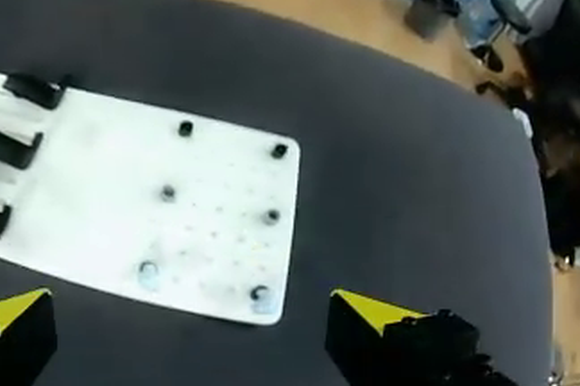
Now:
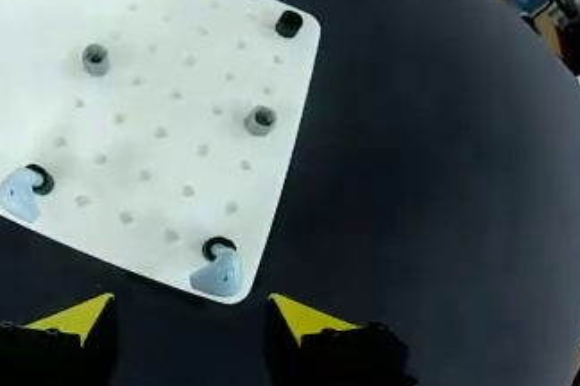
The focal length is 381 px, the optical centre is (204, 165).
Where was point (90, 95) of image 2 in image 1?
[168, 216]
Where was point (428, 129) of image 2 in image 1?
[380, 196]
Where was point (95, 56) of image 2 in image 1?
[168, 192]
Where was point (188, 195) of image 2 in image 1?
[236, 265]
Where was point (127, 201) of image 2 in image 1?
[202, 275]
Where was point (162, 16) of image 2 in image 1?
[201, 158]
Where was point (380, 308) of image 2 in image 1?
hidden
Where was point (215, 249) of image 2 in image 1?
[258, 292]
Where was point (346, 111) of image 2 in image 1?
[322, 198]
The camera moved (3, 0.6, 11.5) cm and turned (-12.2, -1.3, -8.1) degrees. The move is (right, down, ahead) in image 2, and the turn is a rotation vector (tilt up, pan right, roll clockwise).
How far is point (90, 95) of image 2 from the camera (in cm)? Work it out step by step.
Match in image 1: (168, 216)
Lens distortion: too large to triangulate
Depth by eye ≈ 16.6 cm
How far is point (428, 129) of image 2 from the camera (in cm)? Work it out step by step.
Match in image 1: (380, 196)
Lens distortion: too large to triangulate
Depth by eye ≈ 20.2 cm
